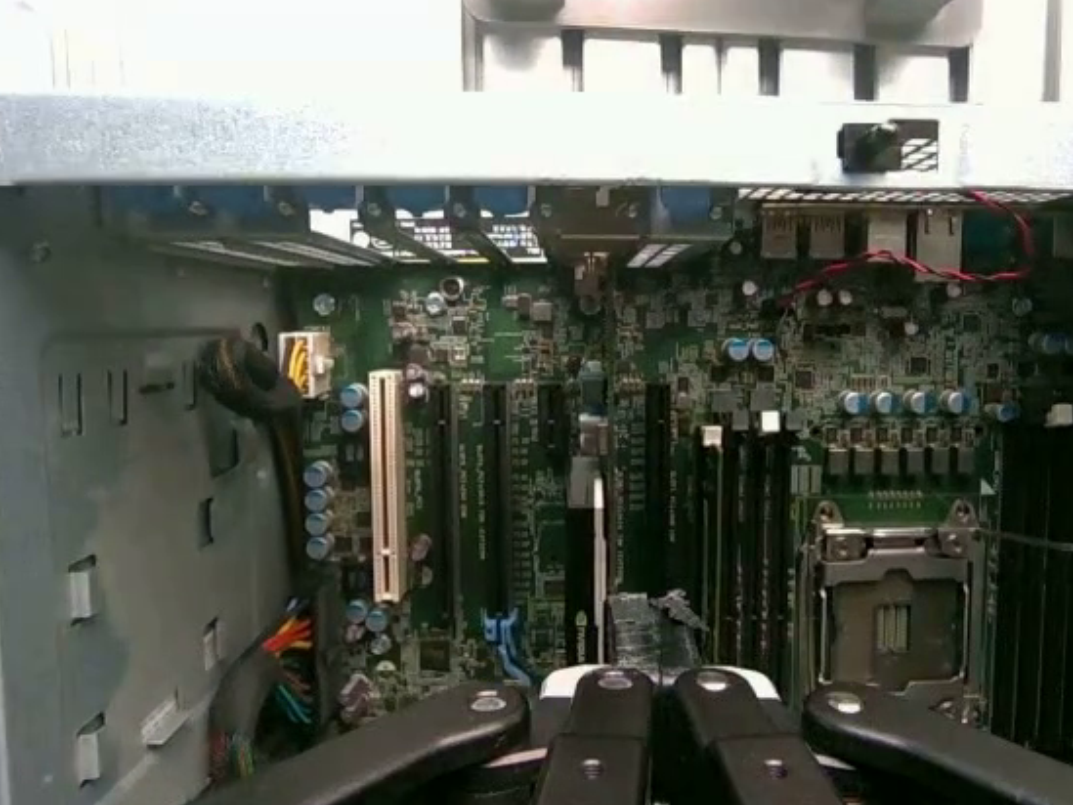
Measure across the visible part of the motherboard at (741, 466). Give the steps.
Physical span ≈ 27.0 cm
Edges: (308, 469), (1000, 465)
Apparent span = sqrt((1000 - 308)^2 + (469 - 465)^2) = 692 px
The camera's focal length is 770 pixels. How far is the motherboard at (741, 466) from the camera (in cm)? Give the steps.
Distance = focal length * physical span / apparent span = 770 * 27.0 / 692 = 30.0 cm
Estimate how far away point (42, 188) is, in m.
0.161
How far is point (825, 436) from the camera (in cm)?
30.2
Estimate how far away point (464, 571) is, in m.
0.299
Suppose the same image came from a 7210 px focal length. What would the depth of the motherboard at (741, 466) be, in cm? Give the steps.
Distance = focal length * physical span / apparent span = 7210 * 27.0 / 692 = 281.3 cm
